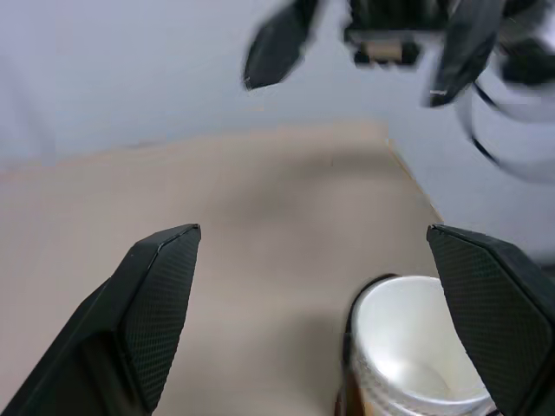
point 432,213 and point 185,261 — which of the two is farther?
point 432,213

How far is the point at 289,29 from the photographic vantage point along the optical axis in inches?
6.37

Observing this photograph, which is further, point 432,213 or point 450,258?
point 432,213

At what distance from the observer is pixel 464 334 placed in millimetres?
84

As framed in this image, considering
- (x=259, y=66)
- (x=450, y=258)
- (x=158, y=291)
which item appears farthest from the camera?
(x=259, y=66)

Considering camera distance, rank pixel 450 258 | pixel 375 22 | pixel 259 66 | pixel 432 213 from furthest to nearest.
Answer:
pixel 432 213
pixel 375 22
pixel 259 66
pixel 450 258

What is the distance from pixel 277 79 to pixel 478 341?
12.9cm

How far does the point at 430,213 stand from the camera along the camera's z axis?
0.402 metres

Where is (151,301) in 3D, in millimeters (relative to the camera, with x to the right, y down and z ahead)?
(-25, 18, 68)

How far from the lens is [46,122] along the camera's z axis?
0.814 m

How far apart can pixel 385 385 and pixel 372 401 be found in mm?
20

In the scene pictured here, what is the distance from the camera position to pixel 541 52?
0.816ft

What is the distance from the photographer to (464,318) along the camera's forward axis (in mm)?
84

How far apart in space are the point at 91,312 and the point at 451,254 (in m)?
0.085

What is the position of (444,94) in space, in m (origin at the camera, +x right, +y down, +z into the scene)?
(0.062, -0.044, 0.126)

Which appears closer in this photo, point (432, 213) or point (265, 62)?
point (265, 62)

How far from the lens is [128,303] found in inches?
2.40

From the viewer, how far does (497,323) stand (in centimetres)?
7.1

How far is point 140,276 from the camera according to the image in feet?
0.217

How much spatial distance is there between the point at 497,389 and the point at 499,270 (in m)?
0.026

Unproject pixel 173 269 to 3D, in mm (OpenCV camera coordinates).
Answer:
(-25, 14, 81)

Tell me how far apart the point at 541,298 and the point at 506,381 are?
0.068ft

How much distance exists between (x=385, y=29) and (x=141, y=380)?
0.636 feet
